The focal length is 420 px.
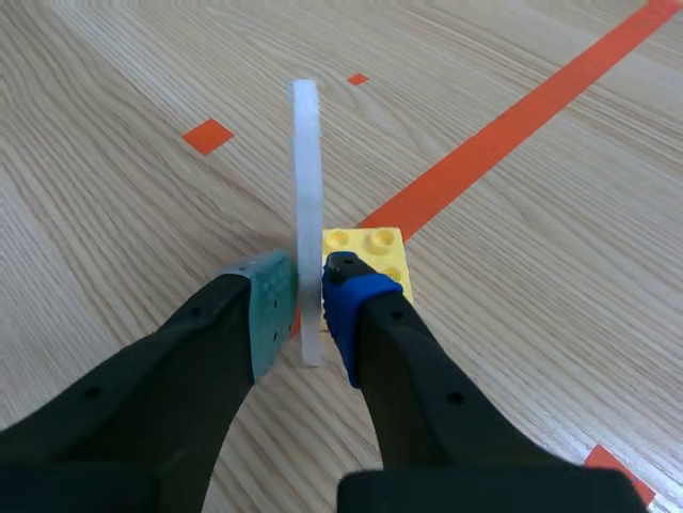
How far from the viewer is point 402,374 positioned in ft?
0.242

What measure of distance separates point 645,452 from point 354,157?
15.9cm

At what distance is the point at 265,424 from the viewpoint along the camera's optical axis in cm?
13.4

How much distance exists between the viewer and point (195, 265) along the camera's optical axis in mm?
166

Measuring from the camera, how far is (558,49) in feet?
0.839

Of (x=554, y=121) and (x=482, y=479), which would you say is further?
(x=554, y=121)

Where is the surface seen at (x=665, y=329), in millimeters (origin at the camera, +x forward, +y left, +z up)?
(154, -119, -28)

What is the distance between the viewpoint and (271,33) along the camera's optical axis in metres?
0.260

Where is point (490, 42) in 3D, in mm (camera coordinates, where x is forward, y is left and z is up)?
(258, -89, 132)

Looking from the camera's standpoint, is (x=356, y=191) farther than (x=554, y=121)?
No

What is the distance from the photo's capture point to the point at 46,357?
14.5cm

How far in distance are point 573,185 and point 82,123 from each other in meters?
0.245

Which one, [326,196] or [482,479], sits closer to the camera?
[482,479]

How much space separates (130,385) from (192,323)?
0.065ft

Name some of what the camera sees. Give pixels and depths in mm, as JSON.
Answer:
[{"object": "white arched card", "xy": [307, 192], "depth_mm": 97}, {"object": "yellow studded brick", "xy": [368, 249], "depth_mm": 155}]

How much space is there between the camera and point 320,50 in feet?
0.821

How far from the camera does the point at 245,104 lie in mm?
222

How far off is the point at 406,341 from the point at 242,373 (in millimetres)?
44
